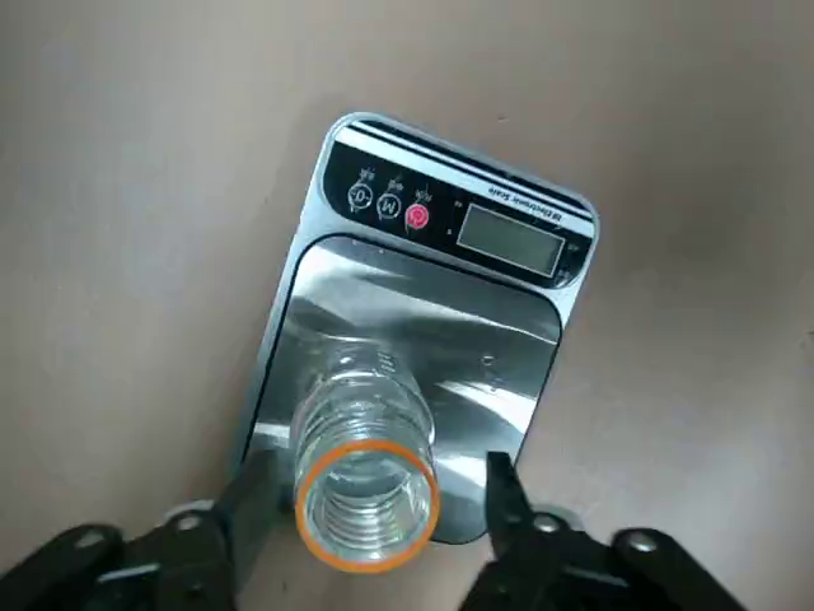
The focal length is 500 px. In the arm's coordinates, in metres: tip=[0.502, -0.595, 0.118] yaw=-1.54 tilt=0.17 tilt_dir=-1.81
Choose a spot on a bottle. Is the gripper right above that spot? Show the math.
Bottle: at (366, 465)
Going straight down, the gripper lands at: (382, 469)
Offset right in the image ≈ -0.005 m
Offset up in the image ≈ 0.000 m
Image right, in the arm's axes = (cos(yaw), sin(yaw)) = (cos(-1.54), sin(-1.54)) = (0.031, -1.000)
Image up, in the arm's axes = (-sin(yaw), cos(yaw)) = (1.000, 0.031)
Move = offset right × image right + offset up × image up = -0.005 × (0.031, -1.000) + 0.000 × (1.000, 0.031) = (0.000, 0.005) m
Goal = tip + move = (0.502, -0.595) + (0.000, 0.005) = (0.502, -0.590) m
Length of the move = √(0.000² + 0.005²) = 0.005 m
Lined up (within 0.02 m)? 0.005 < 0.02, so yes
